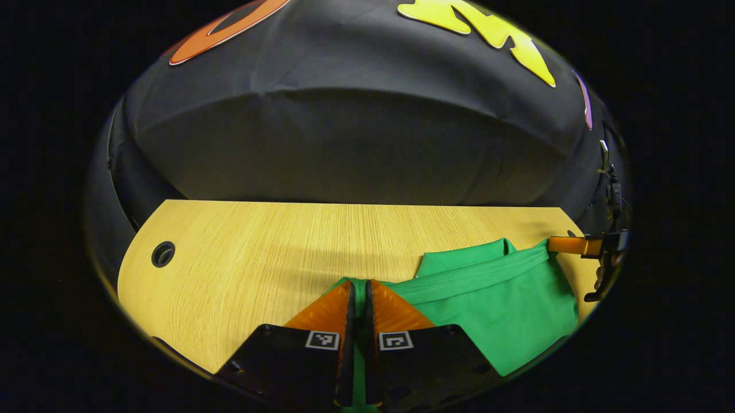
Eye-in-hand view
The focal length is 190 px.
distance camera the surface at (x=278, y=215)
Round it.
23 cm

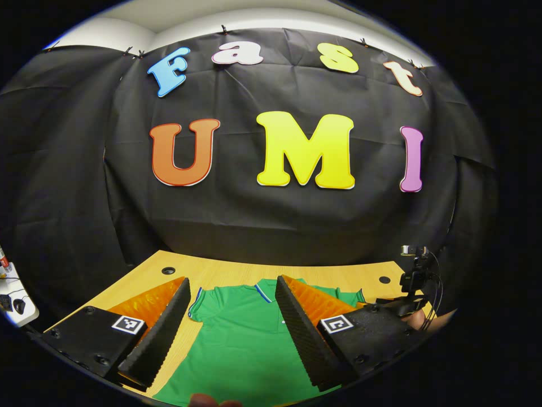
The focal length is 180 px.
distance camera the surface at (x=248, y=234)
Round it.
64 cm

